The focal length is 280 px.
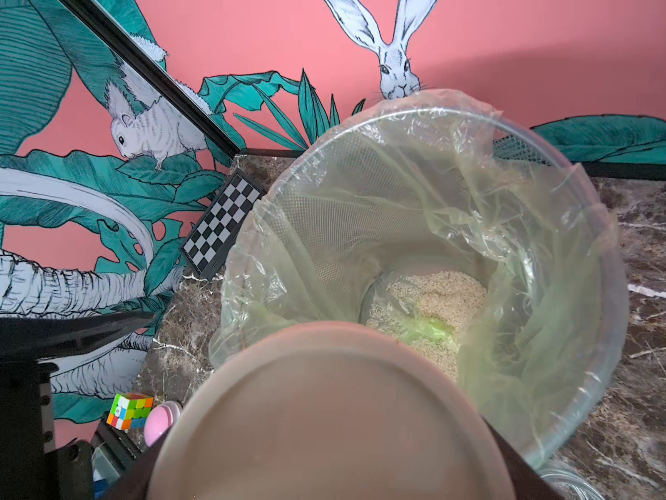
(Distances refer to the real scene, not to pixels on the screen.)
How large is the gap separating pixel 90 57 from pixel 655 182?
94.4cm

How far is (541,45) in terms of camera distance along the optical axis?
13.02 inches

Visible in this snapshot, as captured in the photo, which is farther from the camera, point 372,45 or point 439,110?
point 372,45

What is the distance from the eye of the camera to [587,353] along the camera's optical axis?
0.14 m

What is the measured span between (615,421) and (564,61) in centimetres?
39.2

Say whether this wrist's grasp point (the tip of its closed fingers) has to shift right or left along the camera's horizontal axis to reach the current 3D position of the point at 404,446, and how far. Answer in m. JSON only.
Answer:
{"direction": "right", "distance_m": 0.018}

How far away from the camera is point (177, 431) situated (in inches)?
2.51

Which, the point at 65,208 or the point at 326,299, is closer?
the point at 326,299

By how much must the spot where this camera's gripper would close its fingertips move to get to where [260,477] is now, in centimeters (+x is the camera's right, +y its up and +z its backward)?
(-1.5, 0.4, 3.0)

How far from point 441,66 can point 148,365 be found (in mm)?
817

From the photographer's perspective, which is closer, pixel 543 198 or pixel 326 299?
pixel 543 198

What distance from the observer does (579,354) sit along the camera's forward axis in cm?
14.8

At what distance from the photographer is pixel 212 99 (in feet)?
2.13

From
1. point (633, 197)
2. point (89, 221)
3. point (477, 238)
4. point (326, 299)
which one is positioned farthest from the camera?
point (89, 221)

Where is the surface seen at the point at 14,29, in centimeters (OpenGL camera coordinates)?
(-51.8, 33.4, -44.9)

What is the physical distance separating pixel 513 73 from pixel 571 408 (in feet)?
1.26

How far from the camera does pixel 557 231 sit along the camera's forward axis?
0.19 metres

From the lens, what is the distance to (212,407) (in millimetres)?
66

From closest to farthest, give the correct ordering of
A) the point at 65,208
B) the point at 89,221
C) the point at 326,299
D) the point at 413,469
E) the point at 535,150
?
the point at 413,469 < the point at 535,150 < the point at 326,299 < the point at 65,208 < the point at 89,221

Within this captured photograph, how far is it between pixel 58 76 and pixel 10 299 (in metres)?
0.39

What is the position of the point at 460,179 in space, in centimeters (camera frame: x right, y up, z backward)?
(10.8, 5.5, -24.2)

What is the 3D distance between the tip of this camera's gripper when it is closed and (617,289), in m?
0.16

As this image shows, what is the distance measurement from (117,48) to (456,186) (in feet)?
2.29

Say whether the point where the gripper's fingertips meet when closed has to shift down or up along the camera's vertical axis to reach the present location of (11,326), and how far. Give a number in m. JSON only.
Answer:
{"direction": "up", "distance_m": 0.018}

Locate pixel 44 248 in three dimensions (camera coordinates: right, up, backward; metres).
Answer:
(-0.554, 0.002, -0.521)

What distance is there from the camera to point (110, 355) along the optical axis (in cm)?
65.3

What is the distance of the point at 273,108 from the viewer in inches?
23.64
